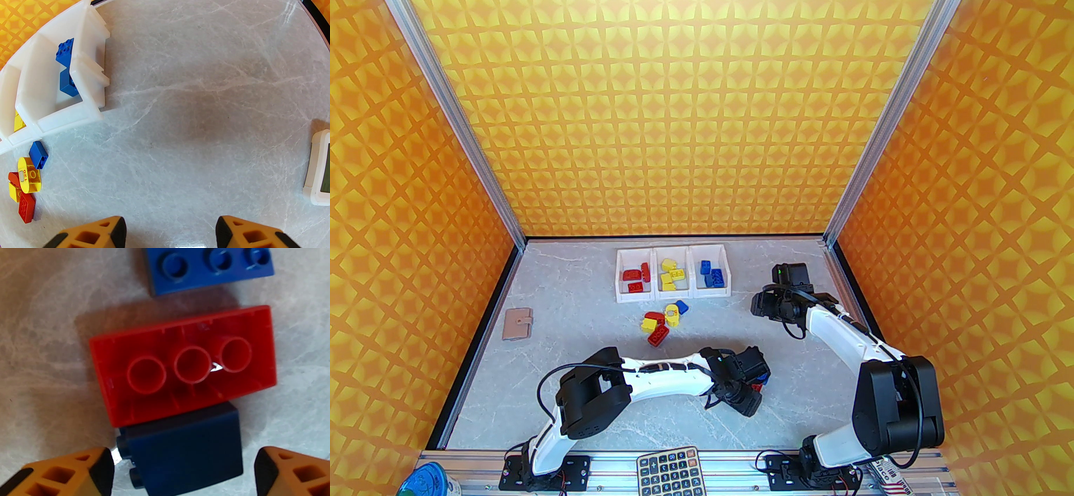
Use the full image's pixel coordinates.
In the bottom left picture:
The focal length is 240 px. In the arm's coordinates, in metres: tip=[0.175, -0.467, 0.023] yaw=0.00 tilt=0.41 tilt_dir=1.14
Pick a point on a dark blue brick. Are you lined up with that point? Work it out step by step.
Dark blue brick: pixel (186, 452)
Where the gripper would land: (166, 447)
Gap right in the image ≈ 0.004 m
Gap up in the image ≈ 0.010 m, after correcting for the viewing angle (in raw pixels, the point is below the landing spot)
Image right, in the arm's axes = (cos(yaw), sin(yaw)) = (cos(0.00), sin(0.00)) = (1.000, 0.000)
Image up, in the arm's axes = (-sin(yaw), cos(yaw)) = (0.000, 1.000)
Move = gap right × image right + gap up × image up = 0.004 × (1.000, 0.000) + 0.010 × (0.000, 1.000) = (0.004, 0.010) m
Goal = tip + move = (0.175, -0.467) + (0.004, 0.010) = (0.179, -0.457) m
Length of the move = √(0.004² + 0.010²) = 0.011 m
Lined up (within 0.02 m)? 0.011 < 0.02, so yes
